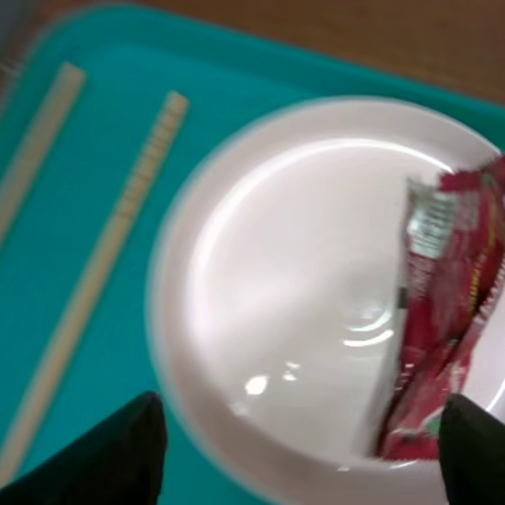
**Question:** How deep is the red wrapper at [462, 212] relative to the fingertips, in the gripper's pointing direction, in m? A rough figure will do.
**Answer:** 0.12 m

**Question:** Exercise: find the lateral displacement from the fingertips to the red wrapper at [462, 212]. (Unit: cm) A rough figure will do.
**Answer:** right by 7 cm

